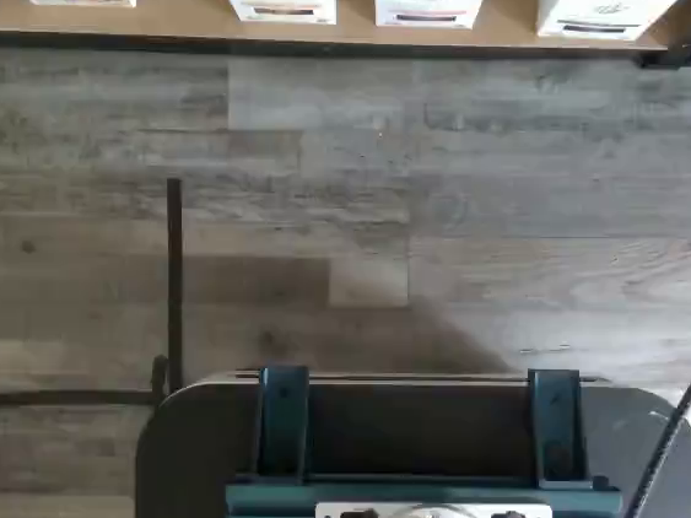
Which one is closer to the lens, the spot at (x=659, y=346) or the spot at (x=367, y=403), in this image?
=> The spot at (x=367, y=403).
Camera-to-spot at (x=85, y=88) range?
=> Approx. 1017 mm.
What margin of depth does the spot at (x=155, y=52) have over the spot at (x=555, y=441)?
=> Approx. 393 mm.
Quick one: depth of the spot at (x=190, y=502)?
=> Approx. 662 mm.
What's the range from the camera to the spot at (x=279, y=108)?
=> Approx. 1006 mm.
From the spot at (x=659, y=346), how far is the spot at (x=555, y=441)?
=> Approx. 430 mm.
